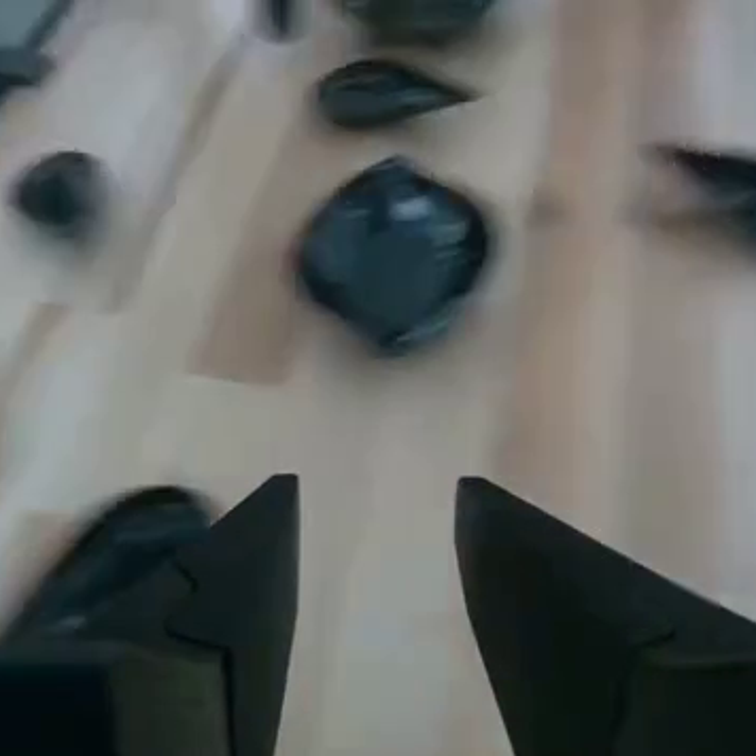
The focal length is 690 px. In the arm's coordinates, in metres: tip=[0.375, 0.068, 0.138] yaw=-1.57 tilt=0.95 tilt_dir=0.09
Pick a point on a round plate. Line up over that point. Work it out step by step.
Round plate: at (396, 253)
Spot straight below the gripper: (395, 681)
Error right in the image ≈ 0.012 m
Error up in the image ≈ 0.174 m
Image right, in the arm's axes = (cos(yaw), sin(yaw)) = (cos(-1.57), sin(-1.57)) = (0.001, -1.000)
Image up, in the arm's axes = (-sin(yaw), cos(yaw)) = (1.000, 0.001)
Move = error right × image right + error up × image up = 0.012 × (0.001, -1.000) + 0.174 × (1.000, 0.001) = (0.174, -0.012) m
Target = tip + move = (0.375, 0.068) + (0.174, -0.012) = (0.549, 0.056) m
Distance to move = √(0.174² + (-0.012)²) = 0.174 m
Lined up already (within 0.02 m)? 0.174 ≥ 0.02, so no
